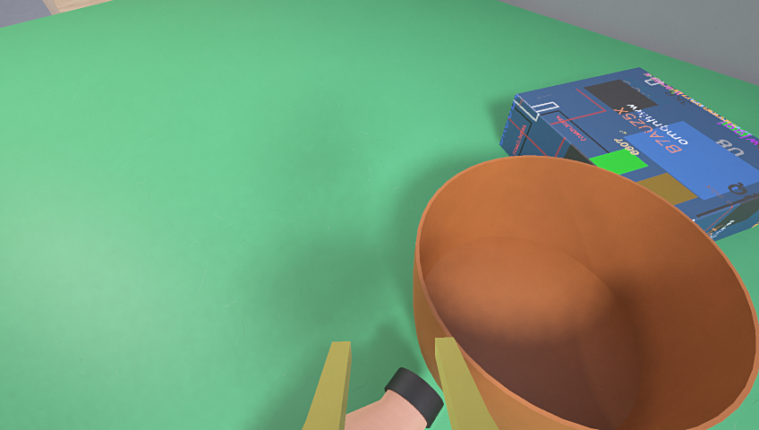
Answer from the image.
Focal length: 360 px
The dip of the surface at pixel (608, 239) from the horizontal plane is 85°.
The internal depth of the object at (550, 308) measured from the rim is 82 millimeters.
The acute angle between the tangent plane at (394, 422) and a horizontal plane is 30°.
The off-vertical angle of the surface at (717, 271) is 0°.
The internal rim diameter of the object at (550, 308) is 162 millimeters.
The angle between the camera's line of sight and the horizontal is 50°.
